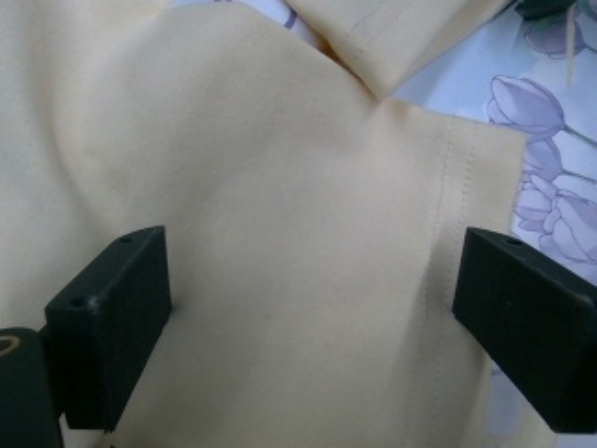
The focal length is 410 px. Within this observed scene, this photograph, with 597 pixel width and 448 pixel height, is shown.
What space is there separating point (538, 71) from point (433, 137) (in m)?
0.058

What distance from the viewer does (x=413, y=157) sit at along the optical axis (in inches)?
4.00

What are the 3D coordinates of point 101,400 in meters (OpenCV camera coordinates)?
(-0.031, 0.027, 0.061)

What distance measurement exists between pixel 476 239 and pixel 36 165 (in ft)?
0.328

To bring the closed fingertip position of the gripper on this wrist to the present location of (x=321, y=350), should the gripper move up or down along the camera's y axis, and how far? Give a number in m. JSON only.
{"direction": "down", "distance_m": 0.021}

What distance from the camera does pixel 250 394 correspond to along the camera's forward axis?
8.5 centimetres

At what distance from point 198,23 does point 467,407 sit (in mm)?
112

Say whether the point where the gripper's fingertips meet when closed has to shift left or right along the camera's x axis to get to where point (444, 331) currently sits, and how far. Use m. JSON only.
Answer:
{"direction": "right", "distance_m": 0.028}

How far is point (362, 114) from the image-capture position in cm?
10.2

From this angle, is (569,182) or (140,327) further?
(569,182)

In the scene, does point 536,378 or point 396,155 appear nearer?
point 536,378

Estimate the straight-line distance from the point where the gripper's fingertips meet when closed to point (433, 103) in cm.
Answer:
5.2

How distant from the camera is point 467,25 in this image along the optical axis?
12.6 centimetres

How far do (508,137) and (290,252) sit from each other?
7.0cm

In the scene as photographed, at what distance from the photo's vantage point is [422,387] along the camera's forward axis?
0.285 ft

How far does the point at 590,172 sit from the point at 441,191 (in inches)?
2.21

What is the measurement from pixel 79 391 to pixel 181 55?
8.1 centimetres

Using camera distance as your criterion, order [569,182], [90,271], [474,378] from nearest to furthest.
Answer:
[90,271] < [474,378] < [569,182]

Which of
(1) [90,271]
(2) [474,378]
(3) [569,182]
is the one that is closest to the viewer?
(1) [90,271]

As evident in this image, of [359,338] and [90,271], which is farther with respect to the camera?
[359,338]

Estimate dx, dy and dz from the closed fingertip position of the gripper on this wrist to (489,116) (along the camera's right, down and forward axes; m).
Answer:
(0.054, -0.039, 0.012)

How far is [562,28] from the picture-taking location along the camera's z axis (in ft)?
0.454

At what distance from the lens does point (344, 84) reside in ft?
0.335

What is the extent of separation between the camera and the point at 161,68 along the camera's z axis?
10.0 cm

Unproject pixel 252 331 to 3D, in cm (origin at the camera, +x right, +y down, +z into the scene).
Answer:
(-1.0, 2.4, 8.8)

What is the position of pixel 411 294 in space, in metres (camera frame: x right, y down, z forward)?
(0.025, 0.016, 0.092)

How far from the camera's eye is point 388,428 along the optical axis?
0.279 ft
